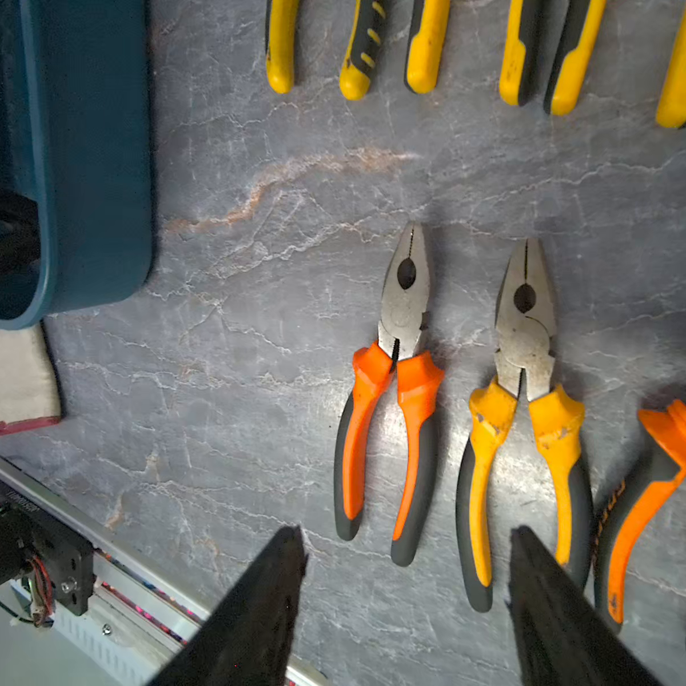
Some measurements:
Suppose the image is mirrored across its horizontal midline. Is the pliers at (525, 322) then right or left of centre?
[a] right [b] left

a

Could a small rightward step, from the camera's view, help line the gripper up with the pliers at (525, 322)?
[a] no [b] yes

b

